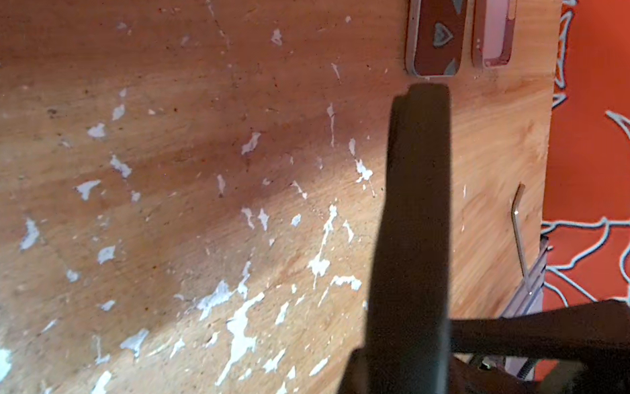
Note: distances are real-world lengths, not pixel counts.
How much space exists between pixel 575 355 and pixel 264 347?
14.4 cm

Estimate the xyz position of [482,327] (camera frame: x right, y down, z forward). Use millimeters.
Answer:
(57, 40, 153)

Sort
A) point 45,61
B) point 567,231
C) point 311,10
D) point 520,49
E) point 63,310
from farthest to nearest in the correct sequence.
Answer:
point 567,231 > point 520,49 > point 311,10 > point 63,310 > point 45,61

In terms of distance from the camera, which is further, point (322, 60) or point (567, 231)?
point (567, 231)

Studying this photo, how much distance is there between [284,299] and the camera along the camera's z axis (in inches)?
9.62

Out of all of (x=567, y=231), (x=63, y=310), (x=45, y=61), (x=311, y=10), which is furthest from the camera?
(x=567, y=231)

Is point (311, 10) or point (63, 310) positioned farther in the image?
point (311, 10)

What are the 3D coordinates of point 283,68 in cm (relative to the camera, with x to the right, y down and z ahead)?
(-1.3, -5.5, 20.6)

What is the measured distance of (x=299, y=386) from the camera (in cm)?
27.1

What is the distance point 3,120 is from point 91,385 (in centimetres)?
8.9

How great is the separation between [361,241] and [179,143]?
5.56 inches

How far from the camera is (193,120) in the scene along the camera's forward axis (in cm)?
17.9

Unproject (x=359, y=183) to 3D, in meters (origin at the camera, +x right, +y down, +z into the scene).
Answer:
(0.028, -0.009, 0.271)

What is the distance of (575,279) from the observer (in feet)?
2.331

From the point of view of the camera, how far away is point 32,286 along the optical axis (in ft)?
0.513

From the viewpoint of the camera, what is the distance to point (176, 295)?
195 mm

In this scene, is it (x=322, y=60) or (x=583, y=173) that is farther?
(x=583, y=173)

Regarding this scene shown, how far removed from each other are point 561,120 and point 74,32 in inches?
27.10

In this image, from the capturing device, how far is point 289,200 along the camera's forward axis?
0.229 m

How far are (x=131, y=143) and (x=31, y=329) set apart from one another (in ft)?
0.188

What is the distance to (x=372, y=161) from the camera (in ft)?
0.908

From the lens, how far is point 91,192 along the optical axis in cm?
16.0

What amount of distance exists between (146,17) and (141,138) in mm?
38
